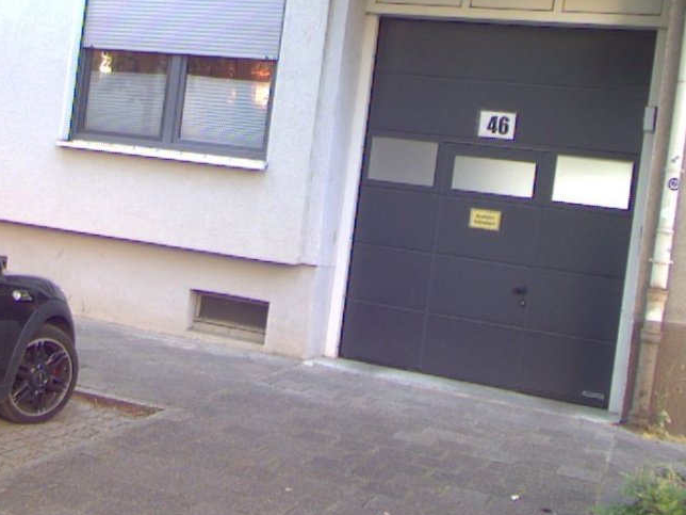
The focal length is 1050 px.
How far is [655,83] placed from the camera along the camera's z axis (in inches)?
349

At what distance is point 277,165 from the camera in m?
9.16

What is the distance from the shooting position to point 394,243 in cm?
960

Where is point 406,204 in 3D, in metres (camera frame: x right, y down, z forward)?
(0.55, -0.46, 9.55)

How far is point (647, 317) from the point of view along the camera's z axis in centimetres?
837

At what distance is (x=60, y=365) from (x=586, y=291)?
464cm

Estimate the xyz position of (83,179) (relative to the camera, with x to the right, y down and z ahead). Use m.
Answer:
(-2.47, -0.71, 9.75)

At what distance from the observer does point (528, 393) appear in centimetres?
923

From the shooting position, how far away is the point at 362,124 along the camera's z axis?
9606 mm

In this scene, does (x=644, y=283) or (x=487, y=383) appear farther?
(x=487, y=383)

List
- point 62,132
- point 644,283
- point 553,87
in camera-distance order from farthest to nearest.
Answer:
point 62,132 → point 553,87 → point 644,283

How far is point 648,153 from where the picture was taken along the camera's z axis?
8.87 meters

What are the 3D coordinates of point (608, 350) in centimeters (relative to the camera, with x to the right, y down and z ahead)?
(215, 72, 906)

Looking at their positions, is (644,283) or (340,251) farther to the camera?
(340,251)

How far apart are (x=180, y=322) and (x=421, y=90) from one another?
9.74 ft

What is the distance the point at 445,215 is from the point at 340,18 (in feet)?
6.27

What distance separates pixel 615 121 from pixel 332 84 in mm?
2357

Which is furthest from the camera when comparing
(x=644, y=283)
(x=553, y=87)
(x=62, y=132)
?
(x=62, y=132)

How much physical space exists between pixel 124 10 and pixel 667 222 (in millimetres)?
5121

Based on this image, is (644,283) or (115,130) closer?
(644,283)

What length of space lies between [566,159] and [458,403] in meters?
2.27

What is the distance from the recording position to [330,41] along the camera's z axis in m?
9.12

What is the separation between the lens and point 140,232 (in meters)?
9.57
